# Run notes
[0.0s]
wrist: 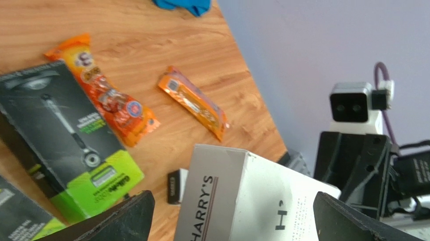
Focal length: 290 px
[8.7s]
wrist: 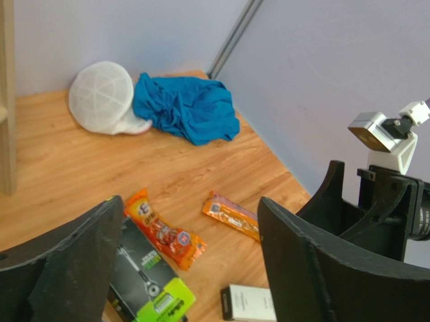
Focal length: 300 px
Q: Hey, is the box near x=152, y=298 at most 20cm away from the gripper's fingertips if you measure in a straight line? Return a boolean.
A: false
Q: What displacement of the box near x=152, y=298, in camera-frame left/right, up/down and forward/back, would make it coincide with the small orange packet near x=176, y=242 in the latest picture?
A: 3.2cm right, then 6.2cm up, then 10.3cm forward
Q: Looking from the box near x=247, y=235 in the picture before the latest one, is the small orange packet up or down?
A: up
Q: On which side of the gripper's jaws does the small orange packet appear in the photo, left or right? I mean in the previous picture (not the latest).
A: left
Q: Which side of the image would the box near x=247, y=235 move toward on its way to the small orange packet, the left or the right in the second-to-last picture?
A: left
